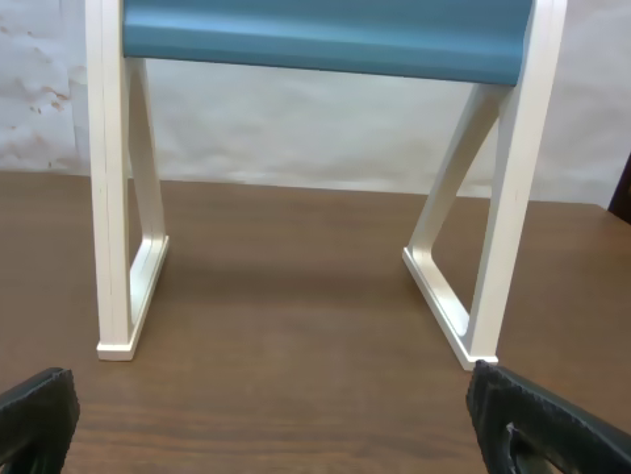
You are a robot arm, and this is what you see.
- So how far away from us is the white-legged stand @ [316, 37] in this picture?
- 0.278 meters.
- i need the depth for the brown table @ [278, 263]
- 0.453 meters.
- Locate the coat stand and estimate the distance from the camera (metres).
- Not visible.
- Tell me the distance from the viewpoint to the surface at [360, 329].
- 0.381 meters.
